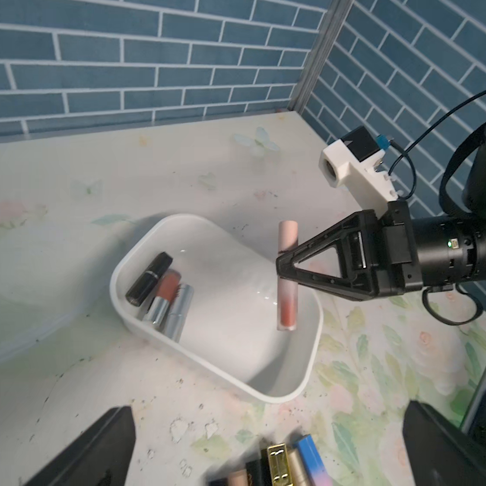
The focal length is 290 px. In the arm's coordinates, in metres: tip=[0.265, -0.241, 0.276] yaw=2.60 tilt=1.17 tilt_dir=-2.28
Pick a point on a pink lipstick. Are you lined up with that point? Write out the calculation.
Pink lipstick: at (287, 303)
Where the gripper would land, going straight down: (168, 467)
Gap right in the image: about 0.059 m
Gap up in the image: about 0.100 m
Image right, in the arm's axes = (cos(yaw), sin(yaw)) = (cos(2.60), sin(2.60)) = (-0.857, 0.516)
Image up, in the arm's axes = (-sin(yaw), cos(yaw)) = (-0.516, -0.857)
Move = gap right * image right + gap up * image up = 0.059 * (-0.857, 0.516) + 0.100 * (-0.516, -0.857) = (-0.102, -0.055) m
New position = tip + move = (0.265, -0.241) + (-0.102, -0.055) = (0.163, -0.296) m
Distance to move = sqrt((-0.102)^2 + (-0.055)^2) = 0.116 m
Lined up (within 0.02 m)? 0.116 >= 0.02, so no
